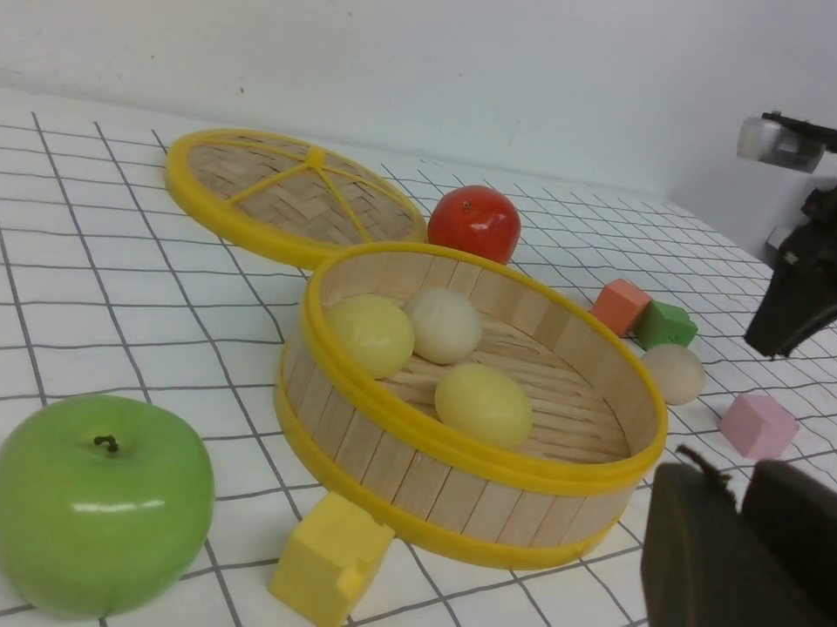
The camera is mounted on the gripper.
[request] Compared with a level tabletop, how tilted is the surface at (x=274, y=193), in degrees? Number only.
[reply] 13
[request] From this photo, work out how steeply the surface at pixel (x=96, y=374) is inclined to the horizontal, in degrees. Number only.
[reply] 0
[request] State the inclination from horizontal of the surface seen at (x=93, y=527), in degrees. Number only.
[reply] 56
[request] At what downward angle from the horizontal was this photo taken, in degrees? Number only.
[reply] 28
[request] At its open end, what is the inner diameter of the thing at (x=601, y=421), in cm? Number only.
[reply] 20.9
